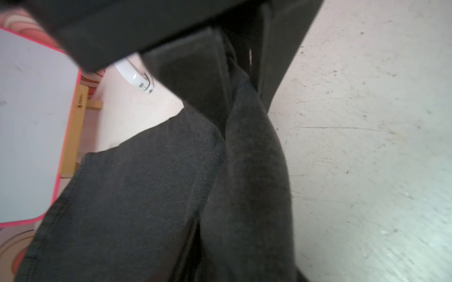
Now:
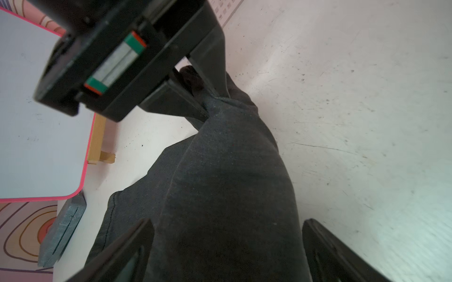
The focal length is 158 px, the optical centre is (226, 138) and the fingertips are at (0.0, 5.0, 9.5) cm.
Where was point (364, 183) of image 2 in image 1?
[396, 166]
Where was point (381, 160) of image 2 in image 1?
[415, 134]
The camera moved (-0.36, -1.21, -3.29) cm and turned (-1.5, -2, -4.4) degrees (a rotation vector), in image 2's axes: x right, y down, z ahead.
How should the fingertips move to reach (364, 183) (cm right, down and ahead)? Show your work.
Match in image 1: (396, 166)
Lens distortion: small
With the camera's turn undone = (396, 166) rotated by (1.5, 2, 4.4) degrees = (405, 176)
Parallax in x = 405 - 364 = 41 px
Pixels from centre = 405 - 226 = 179 px
Depth = (focal length × move right - pixels from centre × move ahead) / parallax = (158 × (-0.36) - 179 × (-3.29)) / 41 = (-56.88 - (-588.91)) / 41 = 532.03 / 41 = 13.0 cm
Right of the camera ≈ 11.4 cm
Down from the camera ≈ 3.5 cm
From the fingertips = (right, down, depth) - fingertips = (11.4, 3.5, 13.0) - (0.0, 5.0, 9.5) = (11.4, -1.5, 3.5) cm
Between the fingers? no
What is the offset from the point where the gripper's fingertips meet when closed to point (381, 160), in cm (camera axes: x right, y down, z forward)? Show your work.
Match in image 1: (415, 134)
Lens distortion: small
With the camera's turn undone = (415, 134) rotated by (1.5, 2, 4.4) degrees = (429, 145)
Parallax in x = 429 - 381 = 48 px
Pixels from centre = 429 - 226 = 203 px
Depth = (focal length × move right - pixels from centre × move ahead) / parallax = (158 × (-0.36) - 203 × (-3.29)) / 48 = (-56.88 - (-667.87)) / 48 = 610.99 / 48 = 12.7 cm
Right of the camera = (x - centre x) × depth / focal length = (381 - 226) × 12.7 / 158 = 12.5 cm
Down from the camera = (y - centre y) × depth / focal length = (160 - 138) × 12.7 / 158 = 1.8 cm
From the fingertips = (right, down, depth) - fingertips = (12.5, 1.8, 12.7) - (0.0, 5.0, 9.5) = (12.5, -3.2, 3.2) cm
Between the fingers? no
